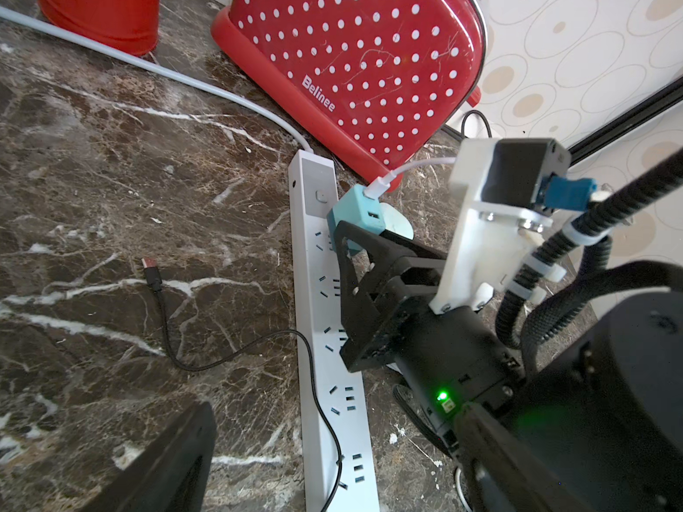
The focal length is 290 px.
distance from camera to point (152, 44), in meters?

Approximately 0.289 meters

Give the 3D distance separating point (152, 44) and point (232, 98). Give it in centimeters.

Approximately 8.5 centimeters

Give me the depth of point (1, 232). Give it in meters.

Approximately 0.175 meters

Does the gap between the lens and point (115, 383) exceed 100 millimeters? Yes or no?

Yes

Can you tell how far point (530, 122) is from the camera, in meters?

Approximately 0.698 meters

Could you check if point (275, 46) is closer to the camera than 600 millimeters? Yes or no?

Yes

